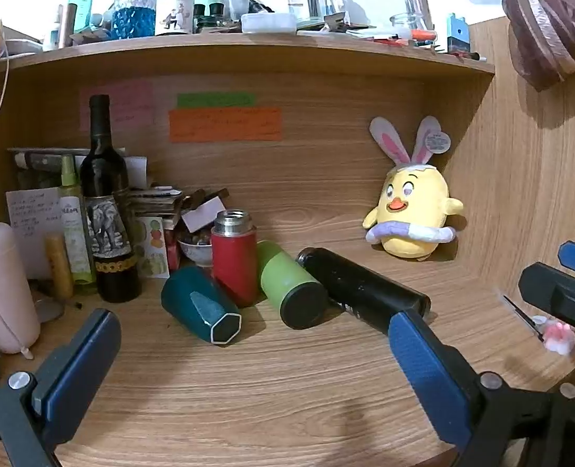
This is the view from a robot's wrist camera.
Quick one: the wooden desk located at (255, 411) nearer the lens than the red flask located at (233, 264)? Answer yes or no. yes
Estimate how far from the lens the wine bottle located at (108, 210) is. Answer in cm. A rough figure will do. 37 cm
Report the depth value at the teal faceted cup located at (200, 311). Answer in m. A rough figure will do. 0.34 m
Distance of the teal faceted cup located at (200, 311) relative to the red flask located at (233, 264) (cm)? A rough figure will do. 9 cm
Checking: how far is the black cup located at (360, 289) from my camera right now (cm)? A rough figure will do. 39 cm
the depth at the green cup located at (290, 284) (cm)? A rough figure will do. 38 cm
